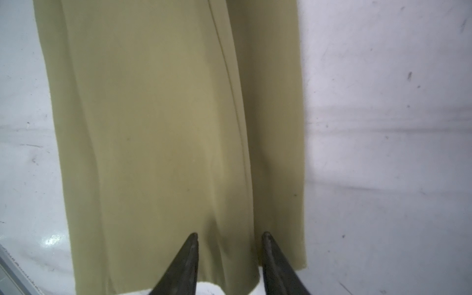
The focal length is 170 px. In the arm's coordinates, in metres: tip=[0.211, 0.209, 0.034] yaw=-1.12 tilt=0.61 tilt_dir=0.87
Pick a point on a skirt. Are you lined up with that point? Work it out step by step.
Skirt: at (153, 128)
Spot straight below the gripper: (235, 226)
Offset right in the picture ≈ -0.057 m
Offset up in the picture ≈ 0.065 m
Picture right, in the arm's axes = (cos(yaw), sin(yaw)) = (cos(-1.12), sin(-1.12)) = (0.436, -0.900)
Picture up, in the arm's axes = (-sin(yaw), cos(yaw)) = (0.900, 0.436)
Move = offset right · picture right + offset up · picture up = -0.057 · (0.436, -0.900) + 0.065 · (0.900, 0.436) = (0.034, 0.080) m
Goal = tip + move = (0.211, 0.209) + (0.034, 0.080) = (0.245, 0.289) m
Distance to move = √(0.034² + 0.080²) = 0.087 m
Lined up (within 0.02 m)? 0.087 ≥ 0.02, so no
